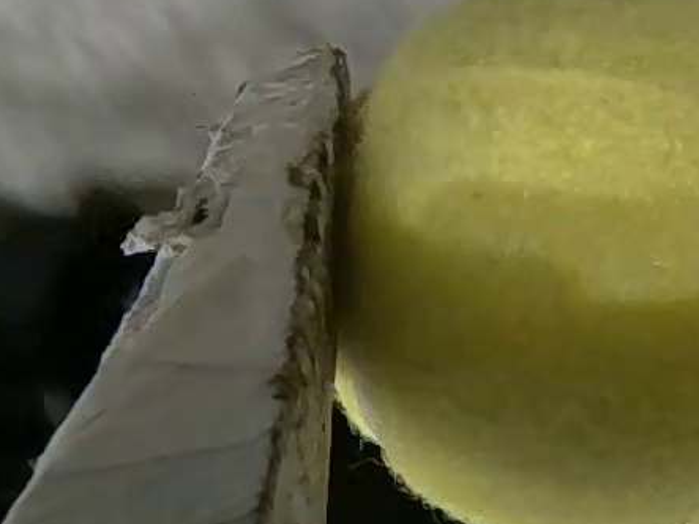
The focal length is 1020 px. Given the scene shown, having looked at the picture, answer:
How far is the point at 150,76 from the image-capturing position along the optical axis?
539mm

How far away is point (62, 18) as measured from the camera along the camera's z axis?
1.753 ft

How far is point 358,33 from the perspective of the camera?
19.21 inches

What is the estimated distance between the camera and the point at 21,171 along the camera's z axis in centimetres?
60.2
